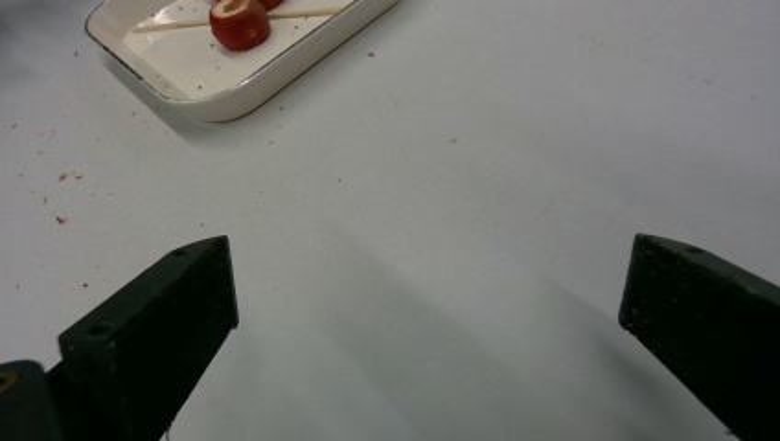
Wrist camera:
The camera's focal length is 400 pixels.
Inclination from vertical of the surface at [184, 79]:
89 degrees
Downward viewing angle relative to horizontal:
56 degrees
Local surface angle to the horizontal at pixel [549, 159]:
0 degrees
